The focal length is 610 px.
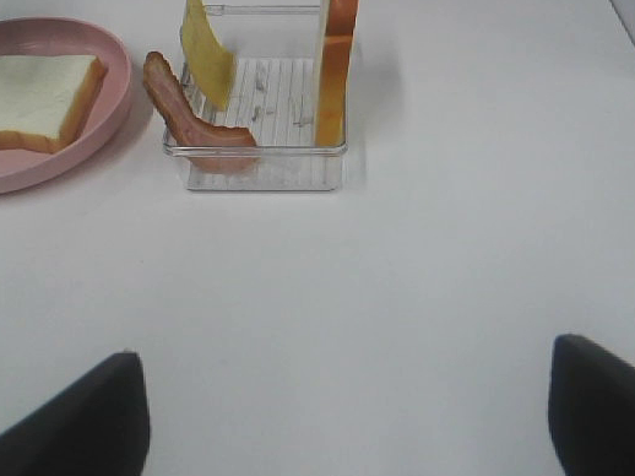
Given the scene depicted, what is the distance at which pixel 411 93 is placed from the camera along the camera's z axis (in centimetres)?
54.9

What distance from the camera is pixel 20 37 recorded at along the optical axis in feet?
1.916

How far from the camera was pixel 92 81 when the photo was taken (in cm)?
54.2

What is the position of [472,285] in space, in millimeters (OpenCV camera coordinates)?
(106, 32, 418)

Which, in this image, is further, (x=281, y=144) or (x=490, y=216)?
(x=281, y=144)

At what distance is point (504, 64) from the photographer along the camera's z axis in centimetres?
57.2

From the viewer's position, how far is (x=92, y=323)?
0.410 metres

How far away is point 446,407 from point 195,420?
0.148m

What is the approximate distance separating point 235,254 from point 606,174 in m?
0.296

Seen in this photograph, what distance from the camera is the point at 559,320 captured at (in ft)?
1.304

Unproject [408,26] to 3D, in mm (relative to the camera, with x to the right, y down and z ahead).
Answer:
(92, -213, 613)

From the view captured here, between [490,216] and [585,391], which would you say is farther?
[490,216]

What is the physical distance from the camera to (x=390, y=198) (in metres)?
0.471

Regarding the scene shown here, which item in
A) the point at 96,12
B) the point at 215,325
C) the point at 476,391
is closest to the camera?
the point at 476,391

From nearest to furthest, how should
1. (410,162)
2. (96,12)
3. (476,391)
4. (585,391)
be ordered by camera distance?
1. (585,391)
2. (476,391)
3. (410,162)
4. (96,12)

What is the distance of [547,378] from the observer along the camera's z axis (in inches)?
14.64

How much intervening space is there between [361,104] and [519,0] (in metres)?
0.237

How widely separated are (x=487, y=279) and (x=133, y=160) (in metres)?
0.295

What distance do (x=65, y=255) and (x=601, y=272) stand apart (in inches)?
14.81

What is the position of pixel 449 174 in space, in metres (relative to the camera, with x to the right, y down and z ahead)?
(0.105, -0.051, 0.485)

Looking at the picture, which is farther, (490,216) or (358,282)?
(490,216)

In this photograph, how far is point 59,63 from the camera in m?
0.548

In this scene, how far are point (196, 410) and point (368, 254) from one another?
15.6 centimetres
